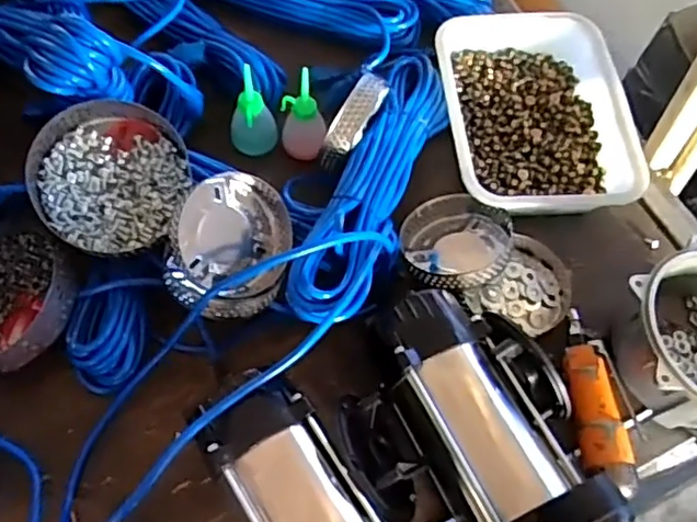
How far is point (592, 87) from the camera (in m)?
0.695
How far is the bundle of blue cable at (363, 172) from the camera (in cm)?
63.5
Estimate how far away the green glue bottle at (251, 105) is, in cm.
68.9
